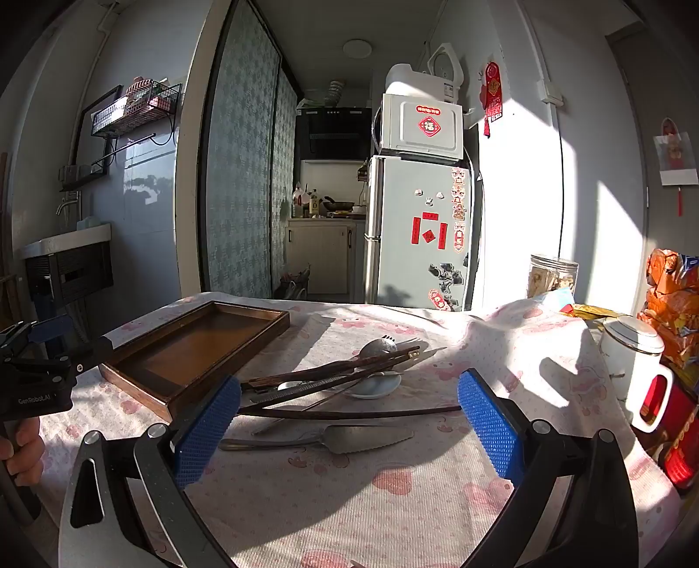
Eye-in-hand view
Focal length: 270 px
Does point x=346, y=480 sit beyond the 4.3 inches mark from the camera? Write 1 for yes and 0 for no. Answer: 1
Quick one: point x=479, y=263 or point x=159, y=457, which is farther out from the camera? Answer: That's point x=479, y=263.
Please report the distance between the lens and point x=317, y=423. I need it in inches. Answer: Approximately 9.2 inches.
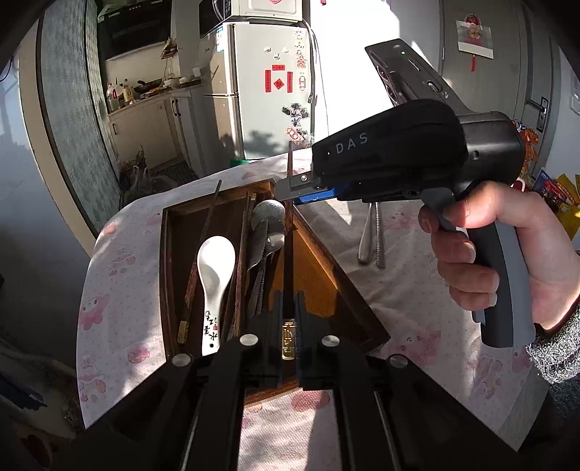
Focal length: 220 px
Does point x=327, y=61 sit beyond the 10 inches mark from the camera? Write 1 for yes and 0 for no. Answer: 1
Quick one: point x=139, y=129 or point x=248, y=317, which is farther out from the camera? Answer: That's point x=139, y=129.
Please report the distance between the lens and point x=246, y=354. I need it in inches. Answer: Approximately 2.9 inches.
